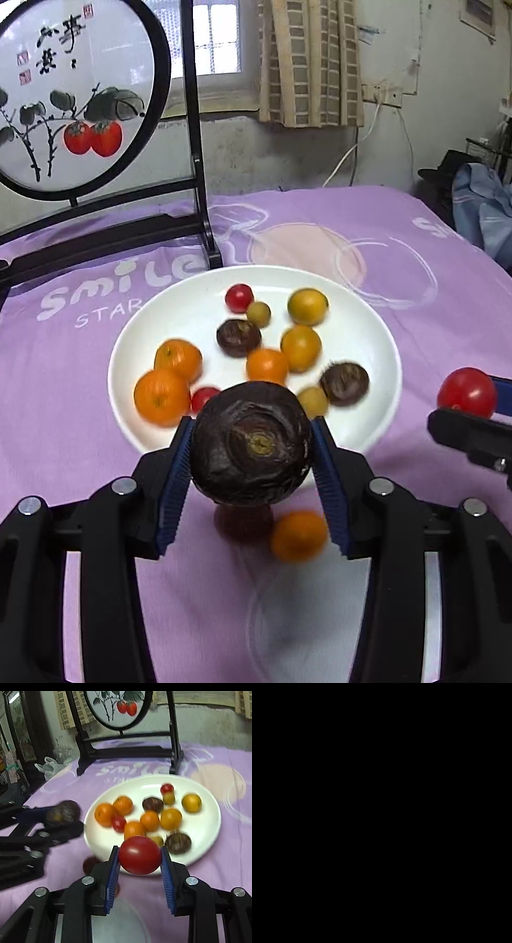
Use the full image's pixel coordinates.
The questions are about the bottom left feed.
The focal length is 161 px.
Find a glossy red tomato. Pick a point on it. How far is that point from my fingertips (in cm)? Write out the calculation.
Where the fingertips would meet: at (141, 854), depth: about 12.9 cm
Glossy red tomato: at (140, 858), depth: about 10.3 cm
Forward = object depth - fingertip depth = 10.3 - 12.9 = -2.6 cm
Right of the fingertips: about -0.1 cm
Down from the fingertips: about -0.4 cm
Total distance = sqrt(forward^2 + right^2 + down^2) = sqrt((-2.6)^2 + (-0.1)^2 + (-0.4)^2) = 2.6 cm
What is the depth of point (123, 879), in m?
0.234
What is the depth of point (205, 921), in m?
0.047
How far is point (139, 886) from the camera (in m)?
0.222
